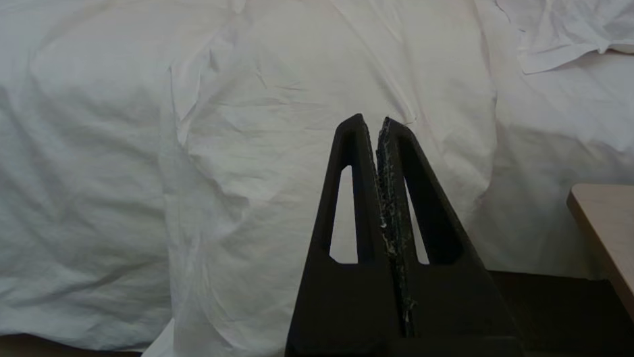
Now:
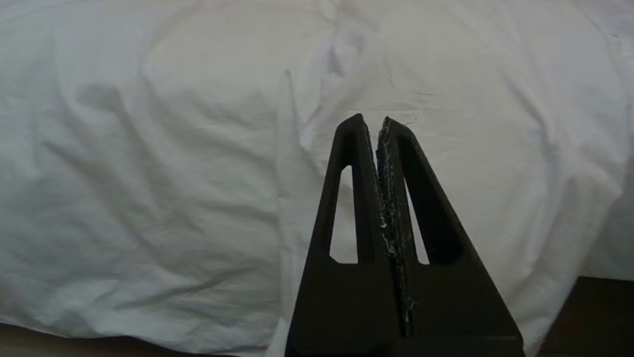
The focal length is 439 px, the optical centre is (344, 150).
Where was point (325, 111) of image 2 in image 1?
[198, 107]
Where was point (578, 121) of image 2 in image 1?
[444, 115]
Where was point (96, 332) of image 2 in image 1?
out of view
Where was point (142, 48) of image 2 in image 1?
[34, 46]
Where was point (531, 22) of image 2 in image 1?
[413, 18]
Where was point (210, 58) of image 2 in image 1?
[100, 56]
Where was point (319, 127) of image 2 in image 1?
[192, 122]
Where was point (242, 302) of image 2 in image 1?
[140, 297]
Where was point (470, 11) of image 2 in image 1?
[354, 7]
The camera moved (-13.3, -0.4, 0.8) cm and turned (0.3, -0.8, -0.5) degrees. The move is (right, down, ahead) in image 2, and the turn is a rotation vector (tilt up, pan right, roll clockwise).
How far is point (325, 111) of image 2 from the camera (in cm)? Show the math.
Same point in image 1: (198, 107)
Lens distortion: small
Without the rotation = (198, 107) rotated by (-0.3, 0.8, 0.5) degrees = (205, 108)
Parallax in x = 205 - 325 = -120 px
Pixels from centre = 205 - 344 = -139 px
Depth = (focal length × move right - pixels from centre × move ahead) / parallax = (439 × (-13.3) - (-139) × 0.8) / (-120) = (-5838.7 - (-111.2)) / (-120) = -5727.5 / (-120) = 47.7 cm
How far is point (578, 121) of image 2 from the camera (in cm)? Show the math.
Same point in image 1: (444, 115)
Lens distortion: small
Without the rotation = (444, 115) rotated by (-0.3, 0.8, 0.5) degrees = (451, 118)
Parallax in x = 451 - 578 = -127 px
Pixels from centre = 451 - 344 = 107 px
Depth = (focal length × move right - pixels from centre × move ahead) / parallax = (439 × (-13.3) - 107 × 0.8) / (-127) = (-5838.7 - 85.6) / (-127) = -5924.3 / (-127) = 46.6 cm
